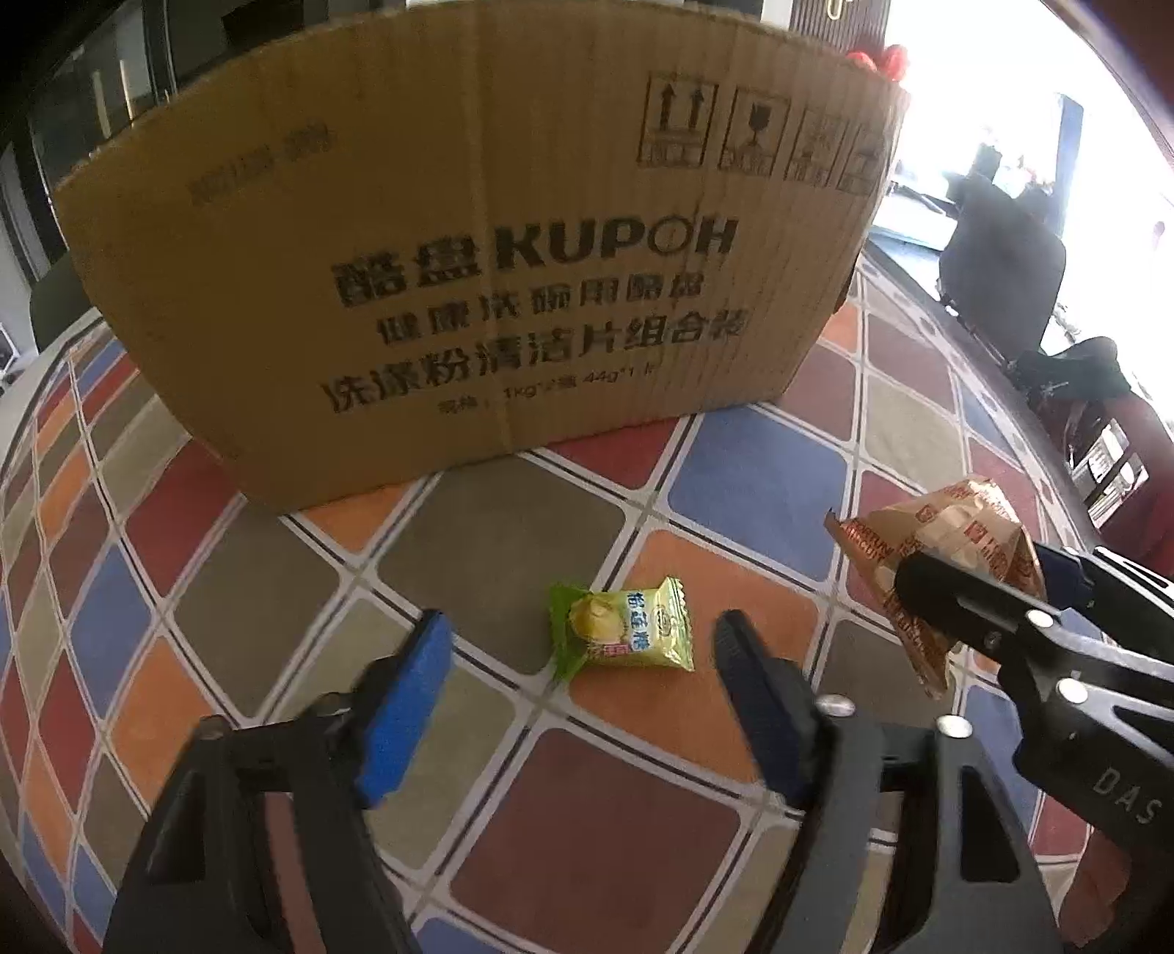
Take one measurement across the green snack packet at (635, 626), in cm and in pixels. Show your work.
Real size ≈ 4.1 cm
Endpoints: (552, 632), (689, 623)
Size in pixels = √((689 − 552)² + (632 − 623)²) = 137 px
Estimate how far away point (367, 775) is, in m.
0.061
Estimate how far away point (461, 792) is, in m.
0.108
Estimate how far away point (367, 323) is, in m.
0.096
